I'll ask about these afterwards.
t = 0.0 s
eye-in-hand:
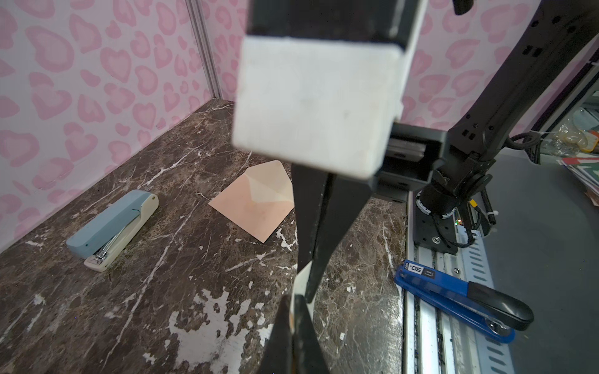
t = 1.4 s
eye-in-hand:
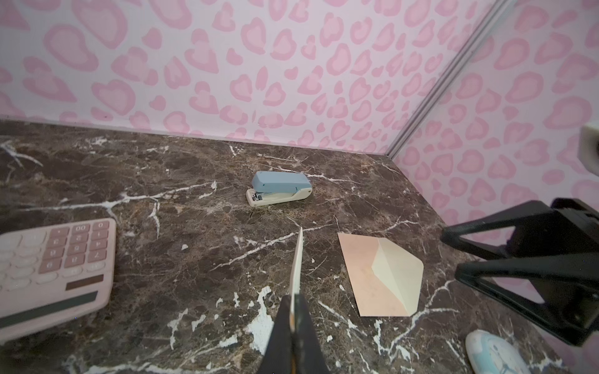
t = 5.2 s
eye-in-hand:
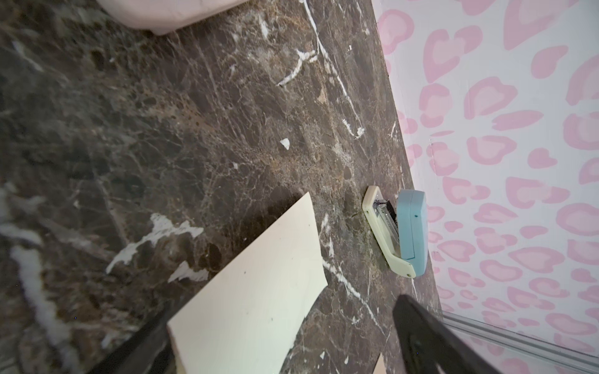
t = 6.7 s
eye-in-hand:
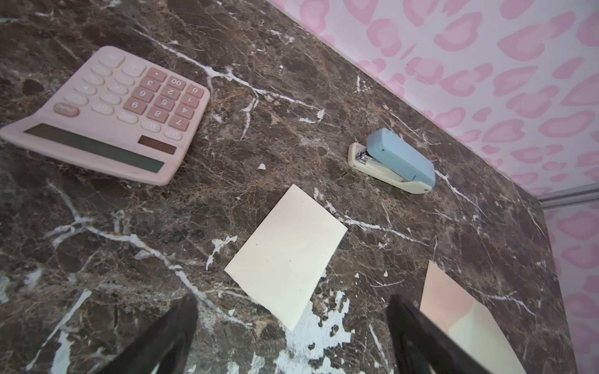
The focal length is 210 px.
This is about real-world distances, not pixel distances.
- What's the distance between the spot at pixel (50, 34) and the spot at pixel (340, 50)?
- 43.3 centimetres
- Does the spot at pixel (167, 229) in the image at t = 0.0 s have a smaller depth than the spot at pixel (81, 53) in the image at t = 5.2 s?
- nope
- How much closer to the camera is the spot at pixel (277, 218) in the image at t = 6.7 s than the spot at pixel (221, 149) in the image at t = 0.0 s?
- 33.0 centimetres
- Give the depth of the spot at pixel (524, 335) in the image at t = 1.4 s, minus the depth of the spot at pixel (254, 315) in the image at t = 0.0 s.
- 14.4 centimetres
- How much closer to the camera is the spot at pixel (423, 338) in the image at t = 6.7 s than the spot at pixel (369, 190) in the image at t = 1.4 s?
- 56.8 centimetres
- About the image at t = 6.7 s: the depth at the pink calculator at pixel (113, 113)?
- 20.7 centimetres
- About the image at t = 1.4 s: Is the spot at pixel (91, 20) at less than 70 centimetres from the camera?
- yep
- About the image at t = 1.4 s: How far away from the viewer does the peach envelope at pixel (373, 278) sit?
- 42.7 centimetres
